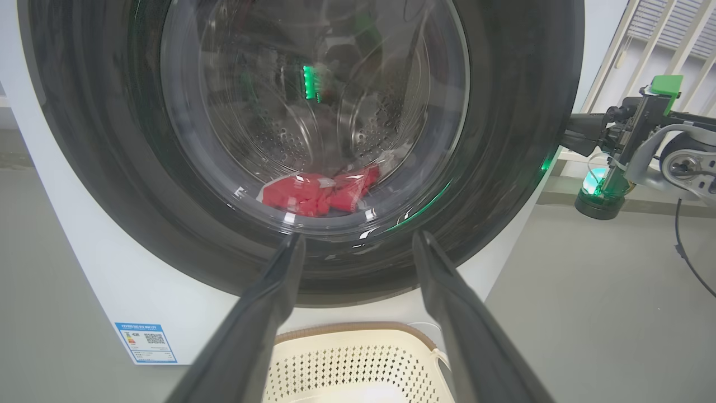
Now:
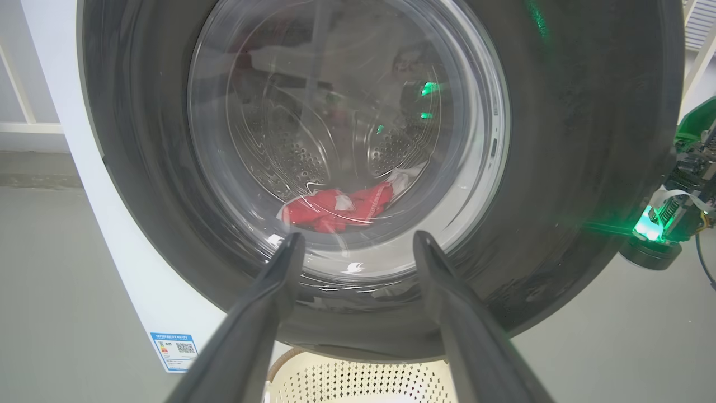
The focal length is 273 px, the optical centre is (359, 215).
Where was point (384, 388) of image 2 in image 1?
[366, 376]
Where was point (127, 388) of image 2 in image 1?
[90, 382]
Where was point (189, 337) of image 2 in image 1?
[158, 327]
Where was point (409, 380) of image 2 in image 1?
[392, 368]
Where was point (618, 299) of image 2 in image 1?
[589, 289]
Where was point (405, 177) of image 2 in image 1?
[392, 158]
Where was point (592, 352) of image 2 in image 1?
[565, 339]
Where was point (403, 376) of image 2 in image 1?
[386, 364]
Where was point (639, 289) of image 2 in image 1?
[608, 279]
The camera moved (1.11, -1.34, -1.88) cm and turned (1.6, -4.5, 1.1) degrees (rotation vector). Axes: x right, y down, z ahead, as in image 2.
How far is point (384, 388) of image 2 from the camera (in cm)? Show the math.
Same point in image 1: (366, 376)
Lens distortion: small
Without the rotation = (366, 376) rotated by (-1.6, 4.5, -1.1) degrees = (391, 387)
Disparity in x = 391 - 384 = 7 px, too small to triangulate
Estimated depth ≈ 49.2 cm
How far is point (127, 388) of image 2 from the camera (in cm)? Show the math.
Same point in image 1: (90, 382)
Lens distortion: too large to triangulate
Estimated depth ≈ 47.7 cm
